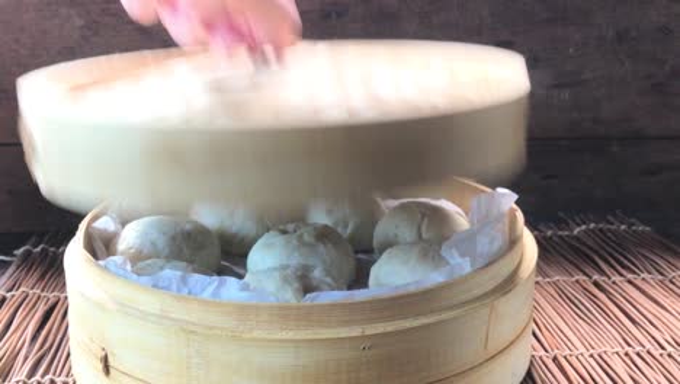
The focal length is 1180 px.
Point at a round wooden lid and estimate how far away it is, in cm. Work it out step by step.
Pixel: (270, 124)
Endpoints: (22, 137), (523, 111)
Apparent size = sqrt((523 - 22)^2 + (137 - 111)^2) = 502 px
Actual size: about 21.0 cm
Distance = focal length * actual size / apparent size = 1180 * 21.0 / 502 = 49.4 cm
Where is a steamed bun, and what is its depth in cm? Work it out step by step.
Pixel: (167, 242)
Endpoints: (116, 237), (218, 248)
Apparent size = sqrt((218 - 116)^2 + (248 - 237)^2) = 103 px
Actual size: about 6.0 cm
Distance = focal length * actual size / apparent size = 1180 * 6.0 / 103 = 68.7 cm
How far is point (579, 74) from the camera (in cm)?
89.1
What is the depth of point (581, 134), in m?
0.912
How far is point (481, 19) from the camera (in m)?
0.874
